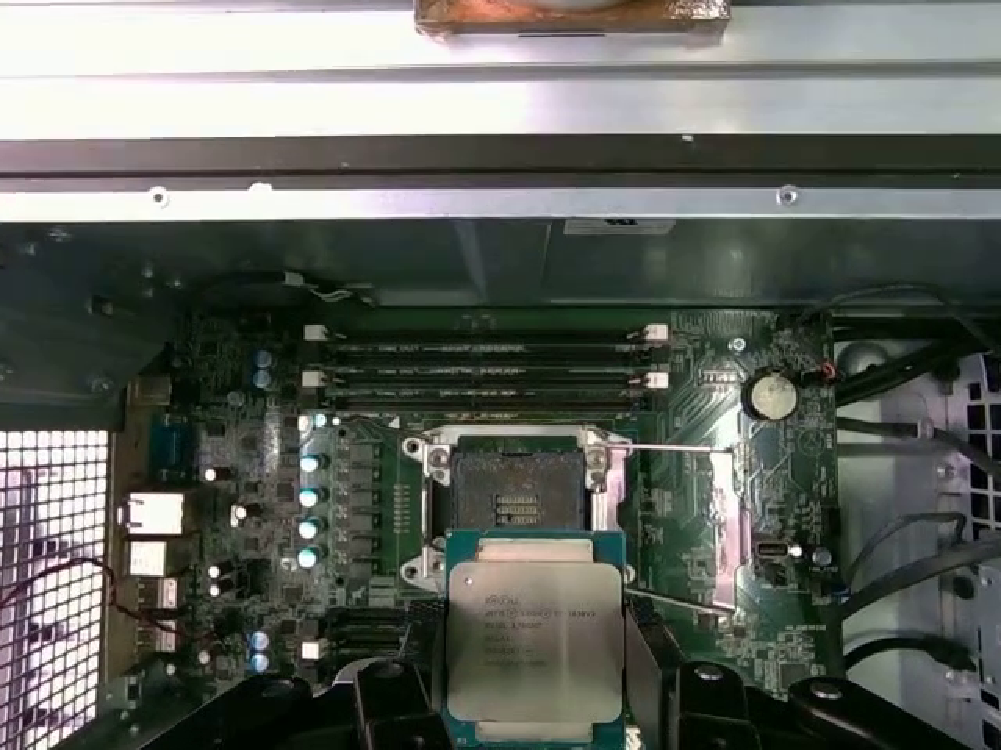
Which is more close to camera, the cpu or the green motherboard?
cpu
what's the real distance the coin battery at (767,396) to the green motherboard at (236,407)
In millimetres, please.
238
Determine whether the coin battery is wider than 11 millimetres.
yep
Guess how far the coin battery is from the lens. In millimetres, please.
273
